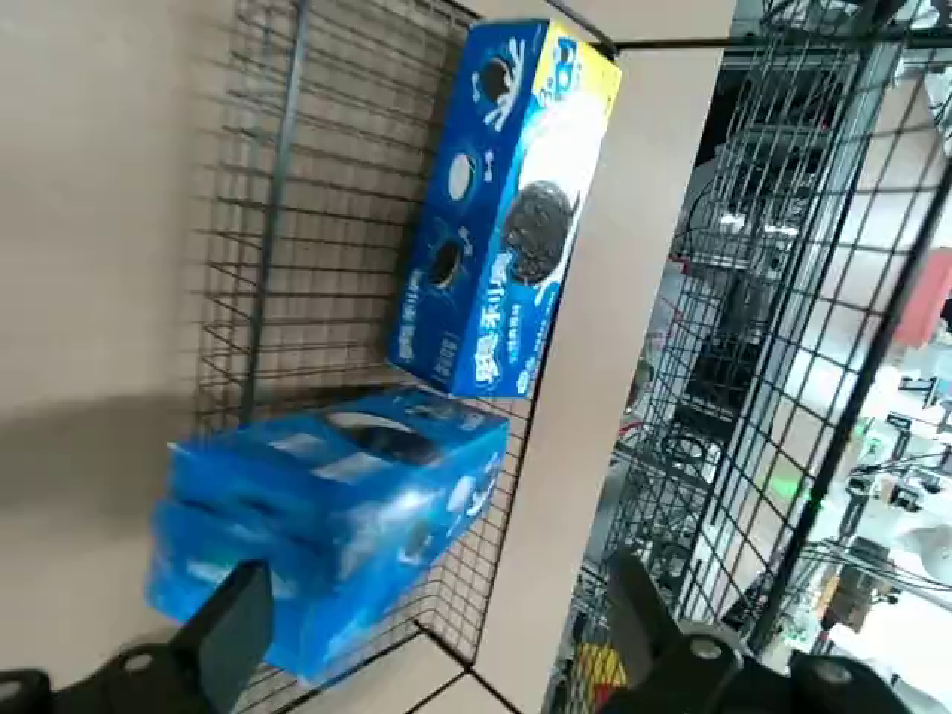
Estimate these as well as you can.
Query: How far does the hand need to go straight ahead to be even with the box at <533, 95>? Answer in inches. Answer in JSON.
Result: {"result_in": 4.3}
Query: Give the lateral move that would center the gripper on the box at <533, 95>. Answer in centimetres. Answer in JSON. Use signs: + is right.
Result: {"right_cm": 3.2}
